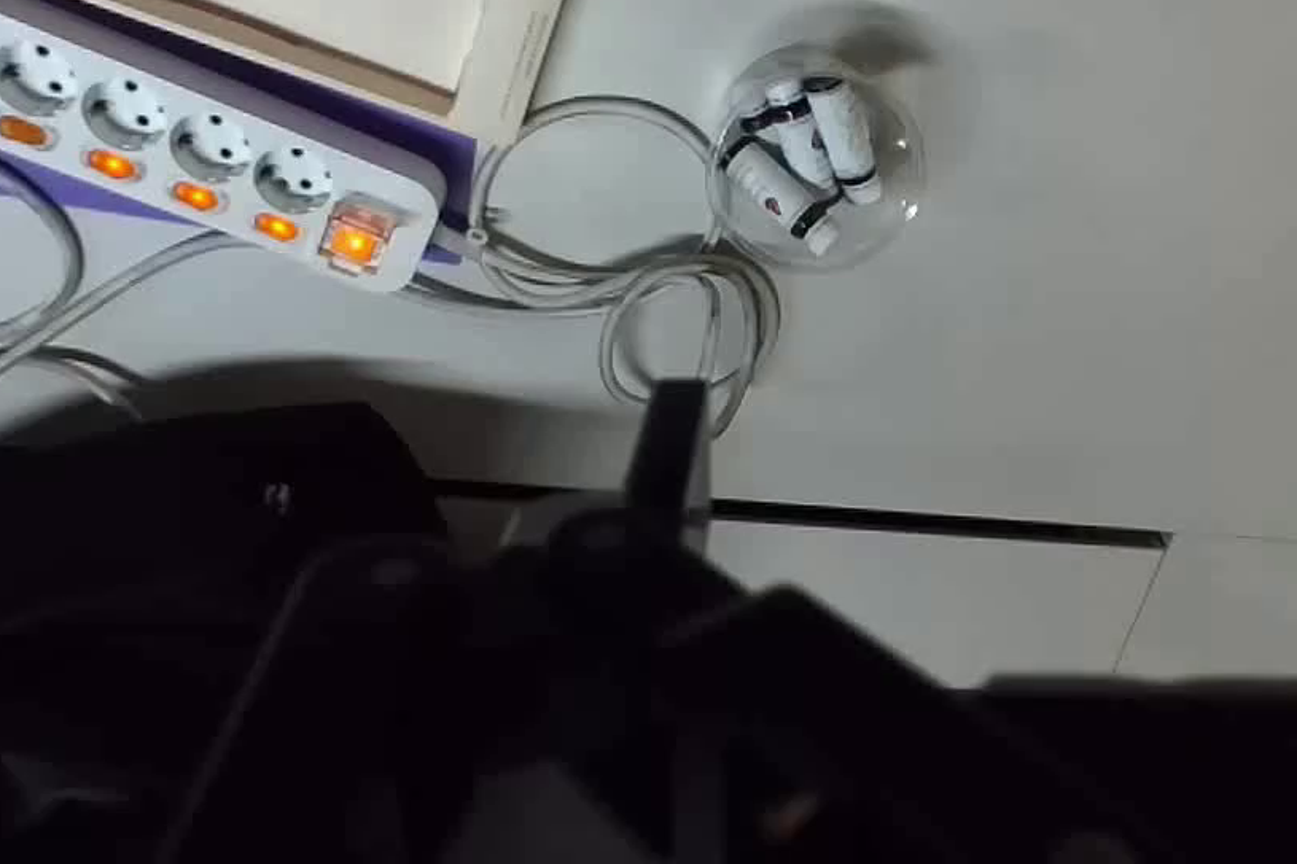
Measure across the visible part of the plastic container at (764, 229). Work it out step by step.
True span ≈ 12.5 cm
Edge pixels: (712, 157), (922, 157)
Span in pixels = 922 − 712 = 210 px
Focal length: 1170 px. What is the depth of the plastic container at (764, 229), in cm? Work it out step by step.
Depth = focal length × true span / span in pixels = 1170 × 12.5 / 210 = 69.6 cm
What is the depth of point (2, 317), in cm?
67.0
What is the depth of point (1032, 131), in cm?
70.5
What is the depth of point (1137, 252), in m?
0.76
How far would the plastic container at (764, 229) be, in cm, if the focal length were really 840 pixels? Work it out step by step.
Depth = focal length × true span / span in pixels = 840 × 12.5 / 210 = 50.0 cm
